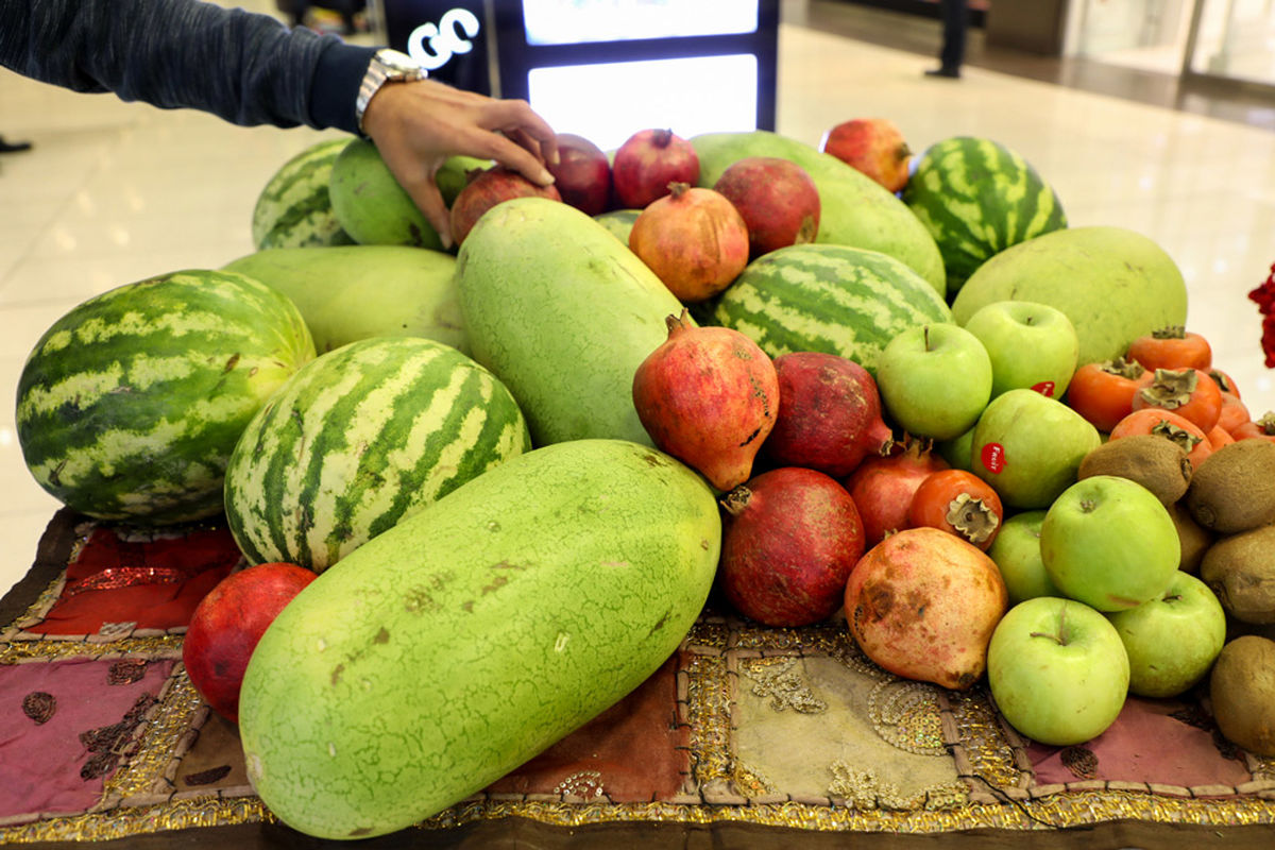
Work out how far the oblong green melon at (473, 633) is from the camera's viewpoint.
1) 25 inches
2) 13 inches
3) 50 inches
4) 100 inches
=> 1
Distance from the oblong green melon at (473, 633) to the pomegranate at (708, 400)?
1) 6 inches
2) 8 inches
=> 2
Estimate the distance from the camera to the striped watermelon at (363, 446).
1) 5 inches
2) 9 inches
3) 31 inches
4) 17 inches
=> 3
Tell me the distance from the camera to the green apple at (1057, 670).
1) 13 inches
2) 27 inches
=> 2
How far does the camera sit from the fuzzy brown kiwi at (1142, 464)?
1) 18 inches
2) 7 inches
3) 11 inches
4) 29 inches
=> 4
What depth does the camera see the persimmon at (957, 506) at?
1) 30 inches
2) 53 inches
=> 1
